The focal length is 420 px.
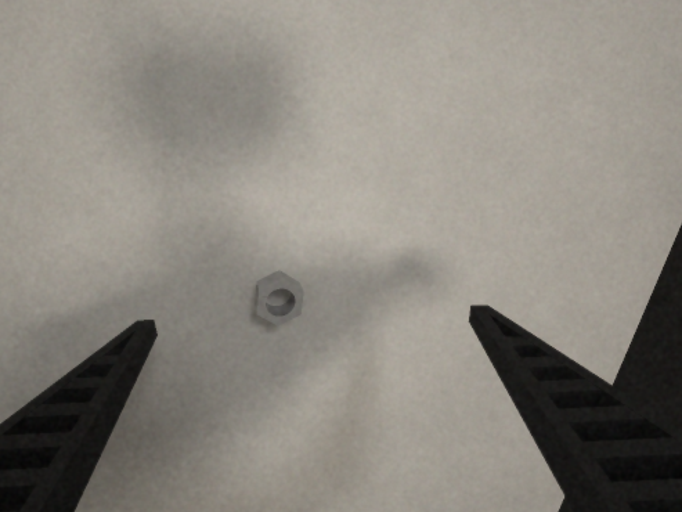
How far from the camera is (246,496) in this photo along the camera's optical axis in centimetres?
18.2

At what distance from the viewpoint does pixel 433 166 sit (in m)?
0.158

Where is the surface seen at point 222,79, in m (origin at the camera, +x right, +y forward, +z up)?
(-0.038, 0.127, 0.056)

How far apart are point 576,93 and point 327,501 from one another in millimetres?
203

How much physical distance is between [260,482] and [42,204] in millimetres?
139

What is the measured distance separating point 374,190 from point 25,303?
0.123 metres

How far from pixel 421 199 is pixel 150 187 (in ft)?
0.319

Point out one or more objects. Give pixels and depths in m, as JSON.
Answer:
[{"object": "nut", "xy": [284, 309], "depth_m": 0.154}]

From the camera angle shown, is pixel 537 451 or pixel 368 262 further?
pixel 537 451

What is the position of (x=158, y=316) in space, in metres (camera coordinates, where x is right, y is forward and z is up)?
(-0.065, 0.145, -0.021)

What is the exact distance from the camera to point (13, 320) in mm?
132

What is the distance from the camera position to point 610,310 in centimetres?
21.0

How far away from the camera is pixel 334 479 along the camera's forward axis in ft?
0.634

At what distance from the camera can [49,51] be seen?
0.112m

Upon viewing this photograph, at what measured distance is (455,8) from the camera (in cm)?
14.2

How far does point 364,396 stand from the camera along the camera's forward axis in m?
0.183
